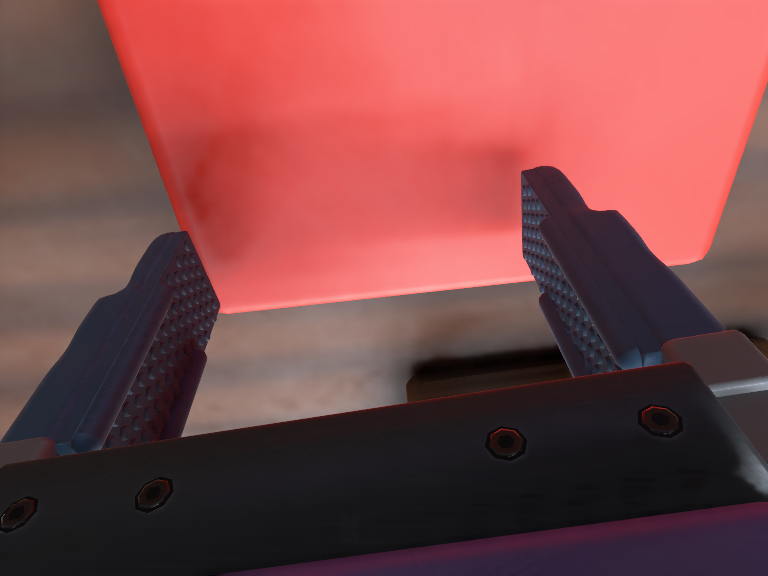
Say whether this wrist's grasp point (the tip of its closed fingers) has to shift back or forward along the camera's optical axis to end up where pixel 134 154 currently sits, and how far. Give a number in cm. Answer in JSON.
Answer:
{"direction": "forward", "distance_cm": 4.6}

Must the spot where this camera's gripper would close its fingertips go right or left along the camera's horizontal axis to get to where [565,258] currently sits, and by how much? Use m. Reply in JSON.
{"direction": "right", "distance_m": 0.045}

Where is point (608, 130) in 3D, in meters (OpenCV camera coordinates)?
(0.065, -0.046, 0.150)

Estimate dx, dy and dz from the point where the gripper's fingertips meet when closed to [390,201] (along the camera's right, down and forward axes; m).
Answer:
(0.009, -0.013, 0.006)

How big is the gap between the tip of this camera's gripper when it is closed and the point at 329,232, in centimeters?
1.5

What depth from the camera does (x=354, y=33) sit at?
0.427ft

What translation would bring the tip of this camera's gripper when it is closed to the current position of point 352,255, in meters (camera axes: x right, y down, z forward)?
(-0.003, 0.003, 0.016)

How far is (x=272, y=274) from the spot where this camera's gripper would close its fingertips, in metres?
0.037

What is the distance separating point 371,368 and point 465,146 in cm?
15.5

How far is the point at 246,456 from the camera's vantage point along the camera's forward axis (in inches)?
2.58

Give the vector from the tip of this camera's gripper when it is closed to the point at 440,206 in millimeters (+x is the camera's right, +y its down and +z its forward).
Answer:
(25, -12, 8)

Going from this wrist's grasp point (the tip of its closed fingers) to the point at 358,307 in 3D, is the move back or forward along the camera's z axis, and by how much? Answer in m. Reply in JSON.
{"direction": "forward", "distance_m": 0.098}

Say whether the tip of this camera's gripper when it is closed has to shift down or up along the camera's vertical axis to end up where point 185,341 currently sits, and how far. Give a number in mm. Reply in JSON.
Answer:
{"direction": "down", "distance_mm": 28}

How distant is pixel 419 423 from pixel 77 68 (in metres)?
0.185

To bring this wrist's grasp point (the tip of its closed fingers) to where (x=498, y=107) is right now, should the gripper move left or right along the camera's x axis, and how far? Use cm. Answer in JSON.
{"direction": "right", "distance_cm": 3.9}

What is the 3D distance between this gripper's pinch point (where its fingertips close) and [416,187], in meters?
0.024

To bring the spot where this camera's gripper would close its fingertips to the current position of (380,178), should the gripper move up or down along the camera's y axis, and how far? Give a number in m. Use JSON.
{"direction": "up", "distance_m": 0.019}

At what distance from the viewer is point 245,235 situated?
162 mm

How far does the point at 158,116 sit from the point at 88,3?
6.6cm

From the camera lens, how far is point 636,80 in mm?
142
